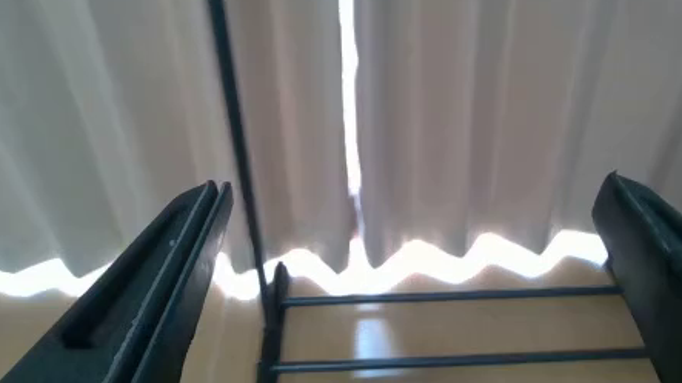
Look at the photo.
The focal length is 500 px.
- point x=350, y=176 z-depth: 922 mm
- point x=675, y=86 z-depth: 820 mm
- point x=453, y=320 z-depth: 925 mm
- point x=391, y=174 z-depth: 929 mm
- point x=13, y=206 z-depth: 1000 mm
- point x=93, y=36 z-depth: 780 mm
